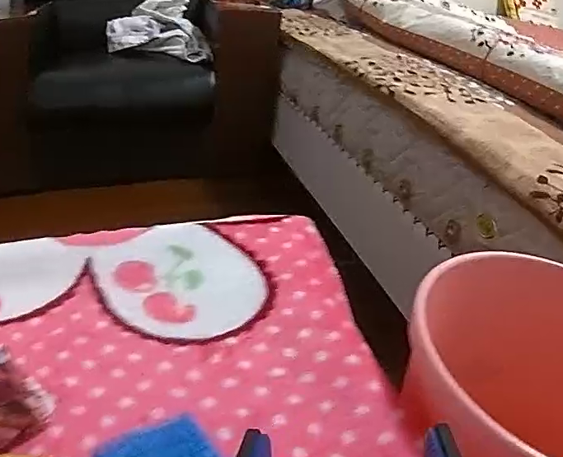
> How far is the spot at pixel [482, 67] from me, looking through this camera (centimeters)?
Approximately 102.5 centimeters.
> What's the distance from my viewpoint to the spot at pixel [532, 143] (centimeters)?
Approximately 71.8 centimeters.
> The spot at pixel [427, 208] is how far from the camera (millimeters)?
Approximately 855 millimeters.
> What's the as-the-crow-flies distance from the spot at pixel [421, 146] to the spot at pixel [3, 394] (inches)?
Approximately 31.1 inches.
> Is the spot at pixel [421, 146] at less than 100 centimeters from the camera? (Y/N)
Y.
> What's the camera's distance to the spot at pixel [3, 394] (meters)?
Approximately 0.199 meters.
